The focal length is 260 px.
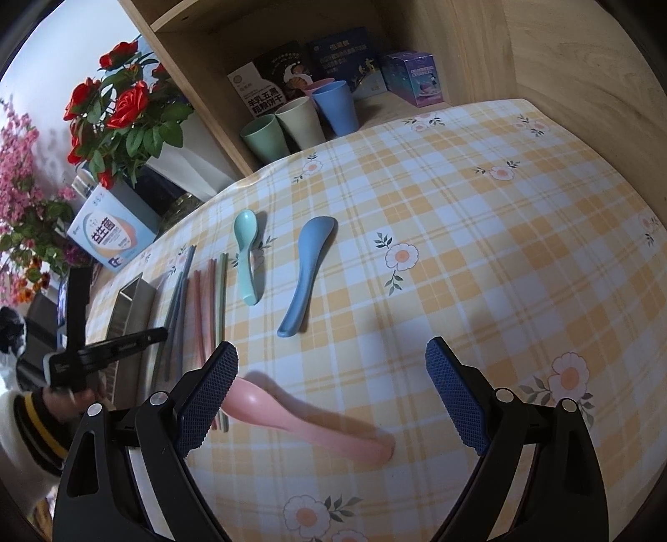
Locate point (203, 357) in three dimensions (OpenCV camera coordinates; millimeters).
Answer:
(-137, 88, 248)

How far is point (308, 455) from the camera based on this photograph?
0.519ft

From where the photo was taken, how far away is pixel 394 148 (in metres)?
0.328

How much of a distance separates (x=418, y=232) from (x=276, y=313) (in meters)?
0.157

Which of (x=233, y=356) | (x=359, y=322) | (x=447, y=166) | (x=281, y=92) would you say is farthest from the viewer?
(x=281, y=92)

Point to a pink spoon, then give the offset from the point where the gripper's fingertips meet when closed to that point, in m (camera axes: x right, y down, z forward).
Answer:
[304,428], offset (-0.019, 0.071, 0.032)

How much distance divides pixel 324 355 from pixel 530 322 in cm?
16.4

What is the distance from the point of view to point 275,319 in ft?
0.788

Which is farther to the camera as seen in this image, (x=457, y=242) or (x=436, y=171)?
(x=436, y=171)

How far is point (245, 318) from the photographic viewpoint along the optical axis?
0.256 m

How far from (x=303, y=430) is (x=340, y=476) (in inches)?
1.76

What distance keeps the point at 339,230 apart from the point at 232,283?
14.2 cm

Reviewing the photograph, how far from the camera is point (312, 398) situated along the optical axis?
0.183 m

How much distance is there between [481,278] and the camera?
18.2 cm

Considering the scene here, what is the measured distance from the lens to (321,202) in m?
0.315

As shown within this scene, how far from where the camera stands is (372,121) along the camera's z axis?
0.454 m

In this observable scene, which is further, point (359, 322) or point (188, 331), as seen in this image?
point (188, 331)

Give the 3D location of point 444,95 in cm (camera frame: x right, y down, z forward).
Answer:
(23.7, -37.4, 39.4)
